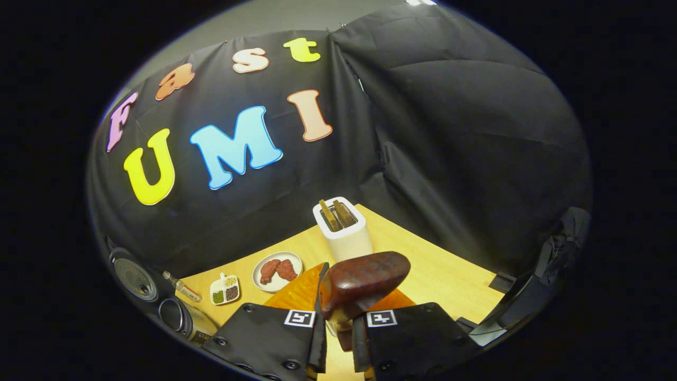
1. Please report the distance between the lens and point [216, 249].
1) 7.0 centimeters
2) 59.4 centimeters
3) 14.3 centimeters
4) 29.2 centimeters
2
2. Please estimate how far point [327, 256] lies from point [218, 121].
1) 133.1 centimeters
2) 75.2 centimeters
2
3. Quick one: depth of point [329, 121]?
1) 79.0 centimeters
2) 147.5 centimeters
1
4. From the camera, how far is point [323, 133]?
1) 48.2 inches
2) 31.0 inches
2
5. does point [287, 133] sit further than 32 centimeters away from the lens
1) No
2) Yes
2
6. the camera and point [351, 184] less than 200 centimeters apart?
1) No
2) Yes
2
